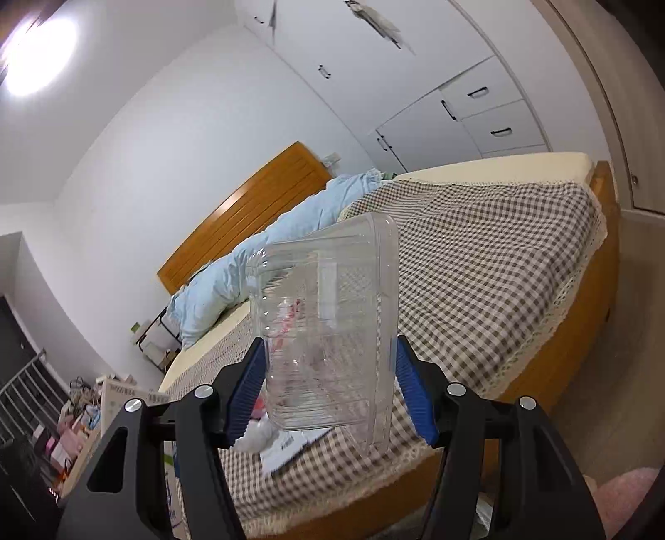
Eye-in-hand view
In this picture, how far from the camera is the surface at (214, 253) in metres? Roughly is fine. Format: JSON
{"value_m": 2.1}
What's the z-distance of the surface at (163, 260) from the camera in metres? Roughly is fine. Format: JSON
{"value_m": 2.0}
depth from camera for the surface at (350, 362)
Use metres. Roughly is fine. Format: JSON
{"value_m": 0.1}
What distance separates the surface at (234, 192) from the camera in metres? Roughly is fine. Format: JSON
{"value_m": 2.0}
